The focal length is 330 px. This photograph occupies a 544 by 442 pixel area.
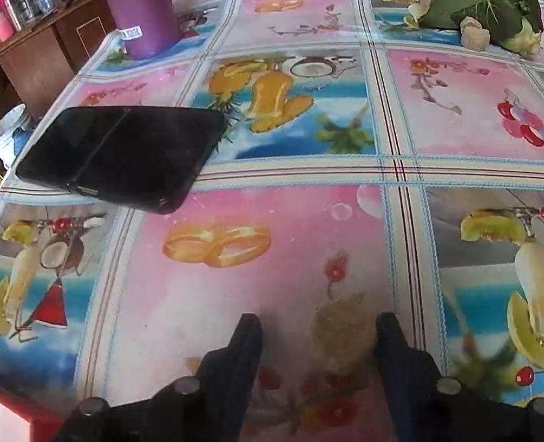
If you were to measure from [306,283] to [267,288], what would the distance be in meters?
0.017

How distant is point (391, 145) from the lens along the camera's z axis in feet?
0.567

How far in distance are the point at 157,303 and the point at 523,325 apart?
0.164 metres

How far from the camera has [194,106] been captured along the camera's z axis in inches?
8.86

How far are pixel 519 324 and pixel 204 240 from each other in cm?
14.9

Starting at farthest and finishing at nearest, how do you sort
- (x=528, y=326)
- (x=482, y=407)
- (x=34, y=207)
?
1. (x=34, y=207)
2. (x=528, y=326)
3. (x=482, y=407)

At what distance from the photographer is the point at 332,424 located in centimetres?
10.4

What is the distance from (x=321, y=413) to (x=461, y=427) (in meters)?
0.064

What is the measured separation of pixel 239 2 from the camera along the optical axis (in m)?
0.334

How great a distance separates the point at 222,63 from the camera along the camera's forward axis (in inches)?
10.11

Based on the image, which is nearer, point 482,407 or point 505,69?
point 482,407

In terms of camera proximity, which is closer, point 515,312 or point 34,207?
point 515,312

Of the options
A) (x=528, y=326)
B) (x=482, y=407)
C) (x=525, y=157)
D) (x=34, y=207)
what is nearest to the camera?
(x=482, y=407)

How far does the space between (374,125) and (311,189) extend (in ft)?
0.200

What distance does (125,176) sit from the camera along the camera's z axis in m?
0.181

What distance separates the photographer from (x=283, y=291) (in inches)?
5.38

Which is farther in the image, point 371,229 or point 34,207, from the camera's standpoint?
point 34,207

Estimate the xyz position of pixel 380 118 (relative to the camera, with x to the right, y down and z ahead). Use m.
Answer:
(0.064, -0.063, 0.187)

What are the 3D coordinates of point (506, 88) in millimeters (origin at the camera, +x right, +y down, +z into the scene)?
(175, -106, 194)

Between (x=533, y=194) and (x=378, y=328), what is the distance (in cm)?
11.9

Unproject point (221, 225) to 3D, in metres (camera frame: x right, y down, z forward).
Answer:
(-0.025, 0.002, 0.161)

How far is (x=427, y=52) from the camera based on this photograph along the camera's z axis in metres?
0.230

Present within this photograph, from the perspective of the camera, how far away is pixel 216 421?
6.8 centimetres
